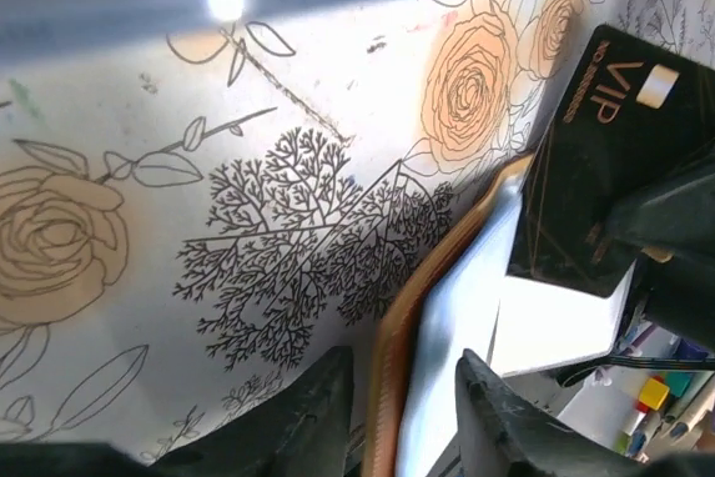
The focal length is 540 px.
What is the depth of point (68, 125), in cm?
7.5
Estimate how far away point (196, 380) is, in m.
0.12
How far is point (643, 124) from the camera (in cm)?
17.1
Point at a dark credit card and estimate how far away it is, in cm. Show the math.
Pixel: (645, 110)
Edges: (563, 284), (674, 54)
Size in the image = sqrt((674 - 563)**2 + (284 - 54)**2) = 255 px
True size ~ 8.3 cm
Depth = focal length * true size / size in the image = 540 * 8.3 / 255 = 17.6 cm
